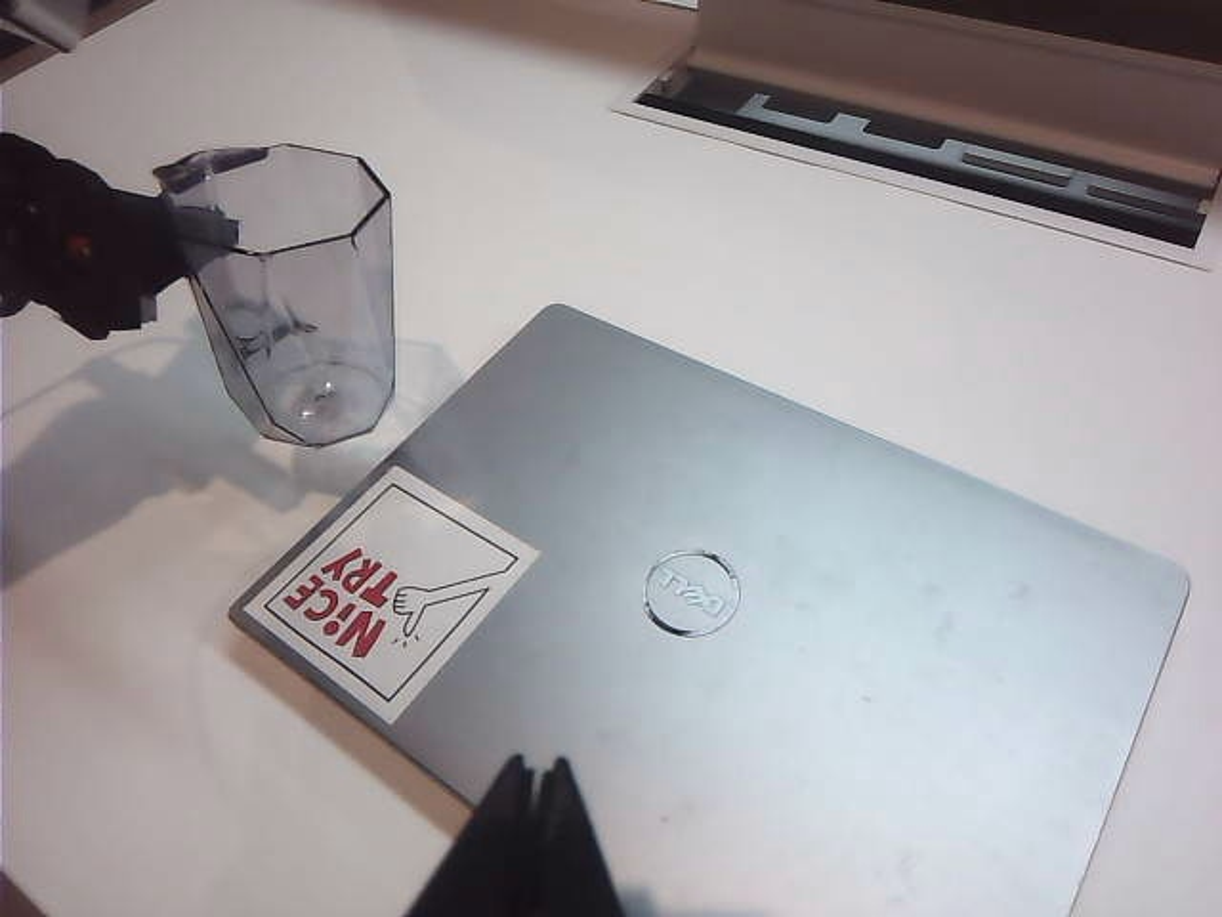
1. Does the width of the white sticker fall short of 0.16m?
yes
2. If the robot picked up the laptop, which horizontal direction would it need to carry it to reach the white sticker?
left
